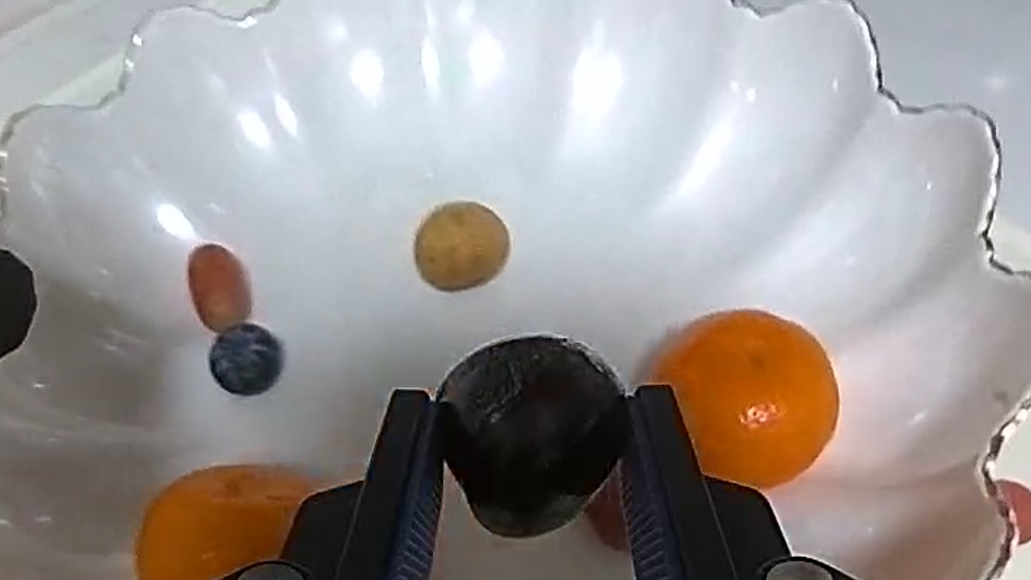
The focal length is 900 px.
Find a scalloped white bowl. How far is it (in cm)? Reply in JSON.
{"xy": [680, 152], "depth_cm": 29.0}
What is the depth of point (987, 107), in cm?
33.8
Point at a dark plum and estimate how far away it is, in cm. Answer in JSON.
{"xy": [534, 427], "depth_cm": 11.4}
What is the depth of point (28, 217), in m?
0.240
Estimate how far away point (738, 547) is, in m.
0.087
